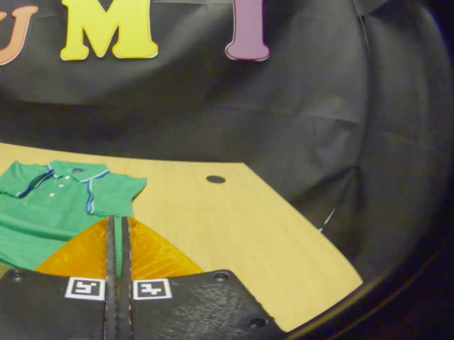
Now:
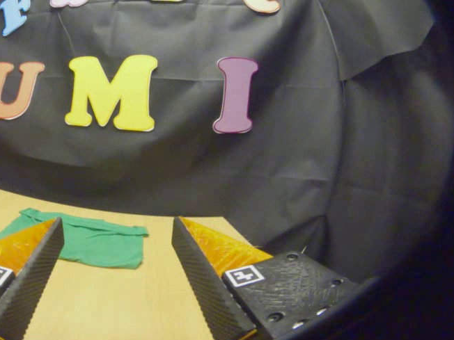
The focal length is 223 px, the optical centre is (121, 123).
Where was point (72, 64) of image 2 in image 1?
[65, 0]
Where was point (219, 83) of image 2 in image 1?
[228, 5]
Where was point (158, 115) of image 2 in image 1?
[162, 40]
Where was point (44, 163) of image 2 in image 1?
[41, 107]
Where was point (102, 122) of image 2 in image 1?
[100, 53]
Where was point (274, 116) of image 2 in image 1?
[293, 46]
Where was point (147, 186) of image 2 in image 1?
[155, 125]
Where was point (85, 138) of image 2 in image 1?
[84, 73]
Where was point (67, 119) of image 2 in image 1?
[63, 55]
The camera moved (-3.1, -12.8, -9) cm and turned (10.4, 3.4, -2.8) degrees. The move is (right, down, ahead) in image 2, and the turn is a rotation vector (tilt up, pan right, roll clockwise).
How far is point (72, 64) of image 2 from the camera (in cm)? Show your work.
Same point in image 1: (65, 0)
Lens distortion: too large to triangulate
Depth ≈ 88.8 cm
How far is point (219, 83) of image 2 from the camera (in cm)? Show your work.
Same point in image 1: (228, 5)
Lens distortion: too large to triangulate
Depth ≈ 71.7 cm
